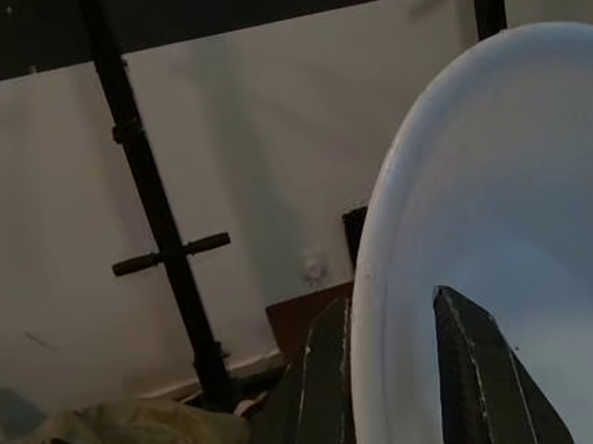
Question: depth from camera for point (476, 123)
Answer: 12 centimetres

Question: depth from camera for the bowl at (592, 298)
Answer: 15 centimetres

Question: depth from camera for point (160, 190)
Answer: 115 centimetres

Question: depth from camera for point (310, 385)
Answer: 8 centimetres

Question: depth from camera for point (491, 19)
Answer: 124 centimetres

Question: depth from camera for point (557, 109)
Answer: 13 centimetres

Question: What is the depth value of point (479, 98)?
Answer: 11 centimetres

